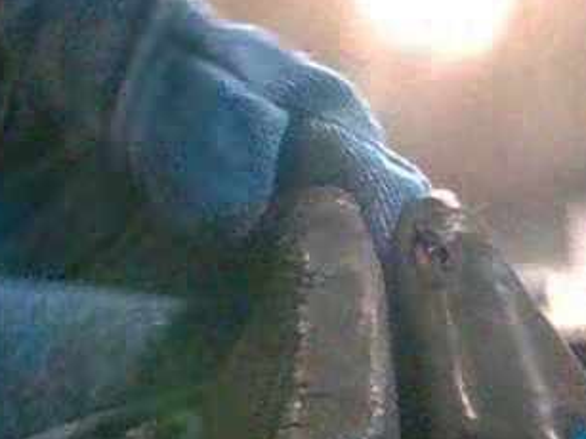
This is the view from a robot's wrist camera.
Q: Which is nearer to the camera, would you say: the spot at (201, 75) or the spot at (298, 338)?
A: spot at (298, 338)
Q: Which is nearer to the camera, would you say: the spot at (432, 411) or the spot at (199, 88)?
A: spot at (432, 411)
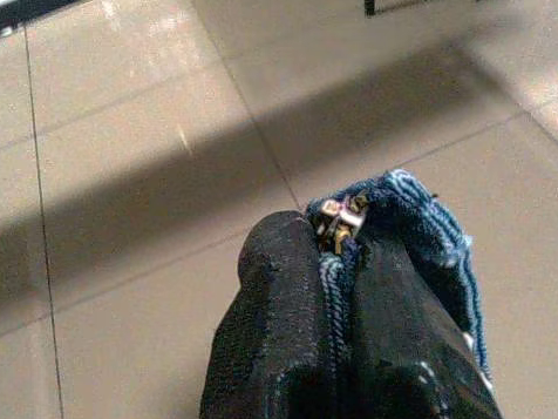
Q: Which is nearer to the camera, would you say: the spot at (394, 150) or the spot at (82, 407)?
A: spot at (82, 407)
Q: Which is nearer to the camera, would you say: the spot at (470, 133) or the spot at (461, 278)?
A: spot at (461, 278)
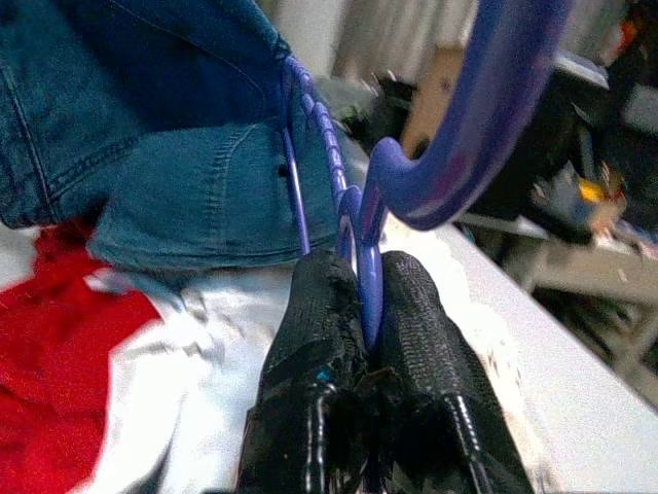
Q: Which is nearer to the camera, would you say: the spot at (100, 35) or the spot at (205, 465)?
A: spot at (205, 465)
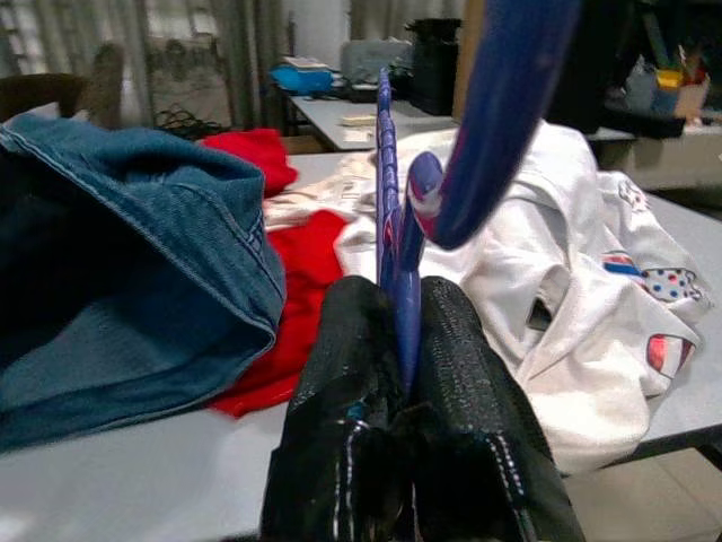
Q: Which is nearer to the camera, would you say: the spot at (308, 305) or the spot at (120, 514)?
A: spot at (120, 514)
